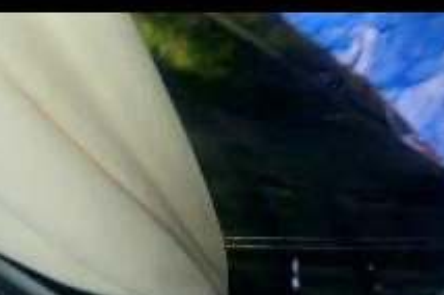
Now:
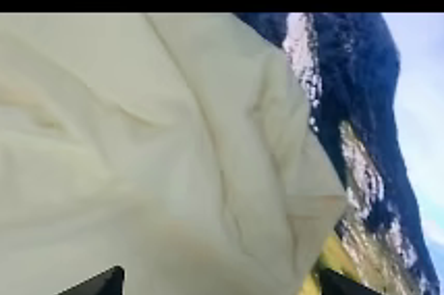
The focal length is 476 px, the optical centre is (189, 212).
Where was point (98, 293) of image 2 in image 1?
on the gripper
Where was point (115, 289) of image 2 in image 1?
on the gripper
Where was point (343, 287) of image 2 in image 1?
on the gripper
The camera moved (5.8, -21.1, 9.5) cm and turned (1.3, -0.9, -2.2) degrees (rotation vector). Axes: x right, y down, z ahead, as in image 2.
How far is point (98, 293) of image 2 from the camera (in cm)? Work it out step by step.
In image 1: it moves with the camera, so can't triangulate
Estimated depth ~ 13.9 cm
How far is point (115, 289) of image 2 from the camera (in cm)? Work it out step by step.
In image 1: it moves with the camera, so can't triangulate
Estimated depth ~ 15.5 cm
